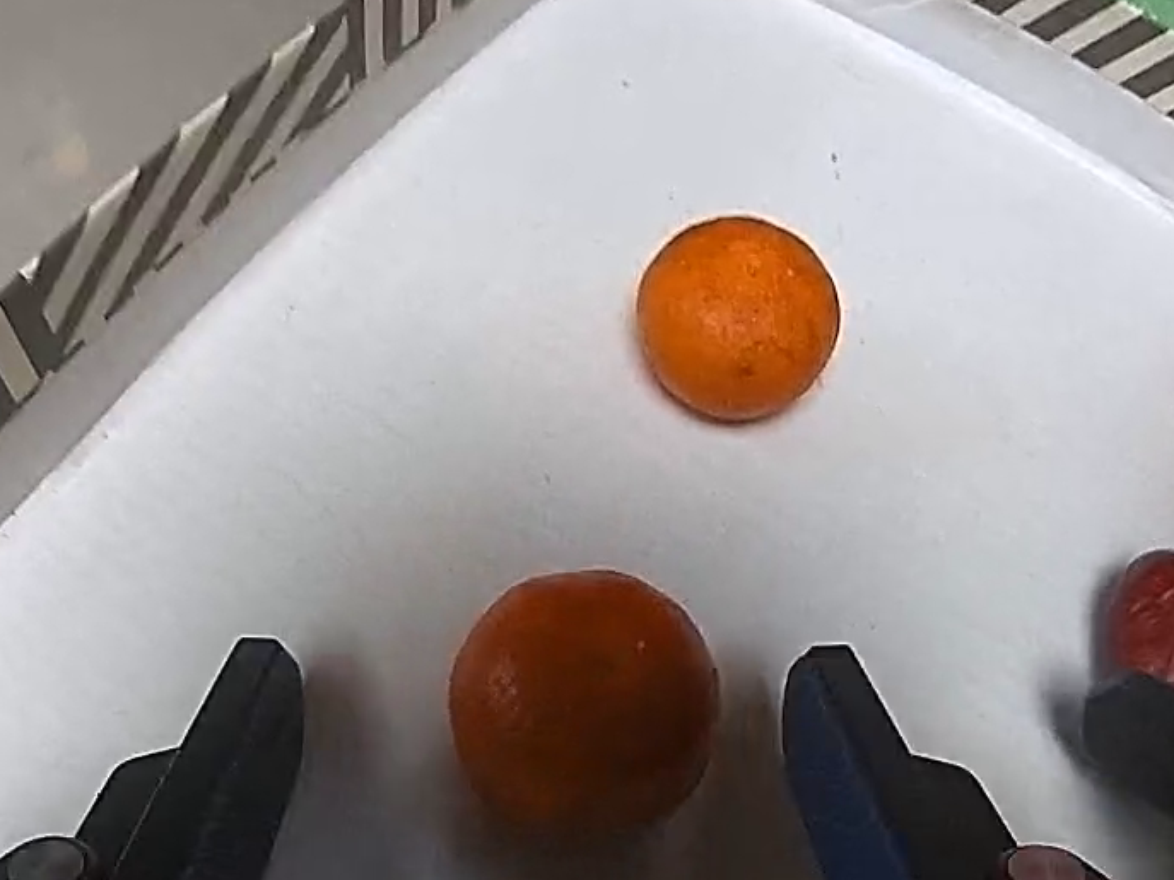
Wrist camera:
Moving a pointer leftward across the image, is the red date reached after the brown fruit at x=585, y=692? No
In a mirror-image copy of the picture, is the red date farther left than the brown fruit at x=585, y=692? Yes
